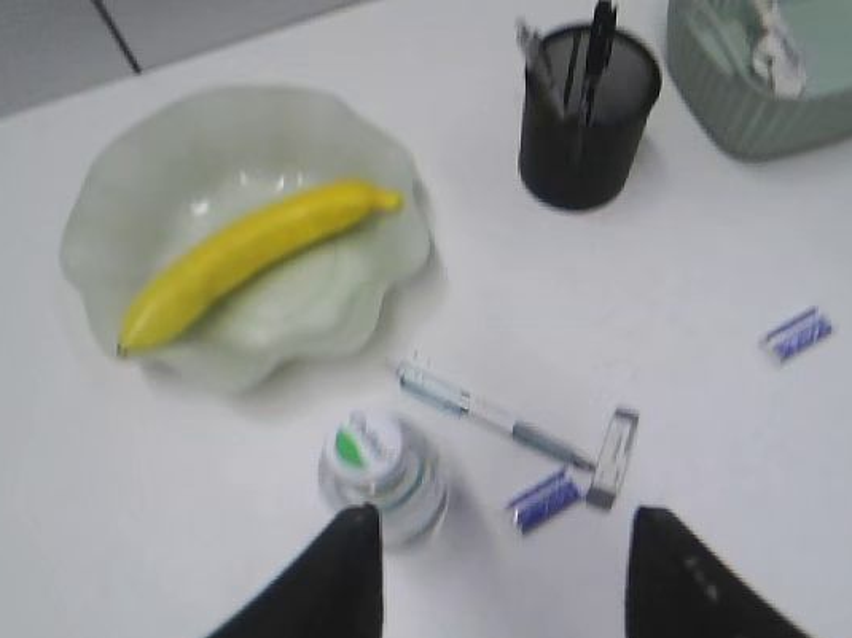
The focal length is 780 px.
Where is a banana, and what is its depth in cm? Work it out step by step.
Pixel: (269, 234)
Endpoints: (121, 327), (370, 182)
Apparent span = sqrt((370 - 121)^2 + (327 - 182)^2) = 288 px
Actual span ≈ 17.0 cm
Distance = focal length * actual span / apparent span = 780 * 17.0 / 288 = 46.0 cm
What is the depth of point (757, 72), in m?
0.57
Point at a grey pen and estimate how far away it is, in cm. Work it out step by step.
Pixel: (418, 382)
Endpoints: (392, 368), (587, 470)
Apparent span = sqrt((587 - 392)^2 + (470 - 368)^2) = 220 px
Actual span ≈ 13.8 cm
Distance = focal length * actual span / apparent span = 780 * 13.8 / 220 = 48.9 cm
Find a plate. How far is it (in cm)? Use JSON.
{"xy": [223, 151], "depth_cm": 52.6}
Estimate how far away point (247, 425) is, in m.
0.48
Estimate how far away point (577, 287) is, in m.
0.52
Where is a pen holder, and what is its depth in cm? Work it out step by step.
Pixel: (577, 150)
Endpoints: (526, 95), (639, 137)
Apparent span = sqrt((639 - 526)^2 + (137 - 95)^2) = 121 px
Actual span ≈ 7.3 cm
Distance = focal length * actual span / apparent span = 780 * 7.3 / 121 = 47.1 cm
